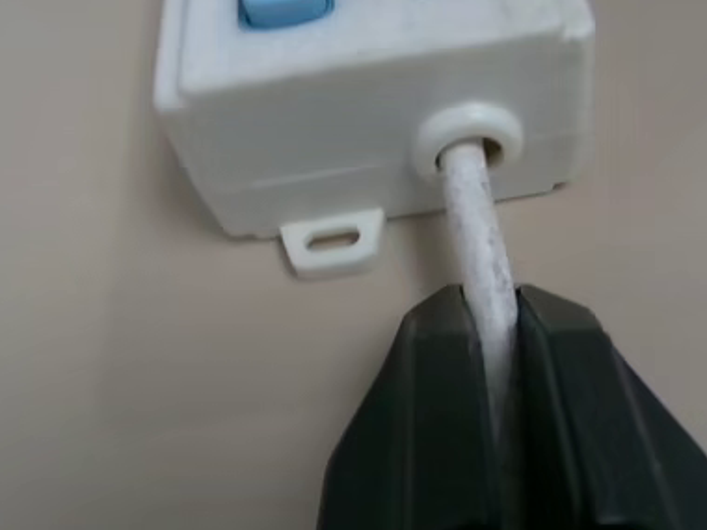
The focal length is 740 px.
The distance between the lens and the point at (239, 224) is 112 millimetres.
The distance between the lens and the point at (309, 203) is 109 millimetres.
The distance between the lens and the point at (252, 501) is 92 millimetres.
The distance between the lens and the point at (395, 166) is 105 millimetres.
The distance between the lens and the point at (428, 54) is 90 millimetres.
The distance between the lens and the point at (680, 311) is 94 millimetres.
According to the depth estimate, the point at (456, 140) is 99 millimetres from the camera.
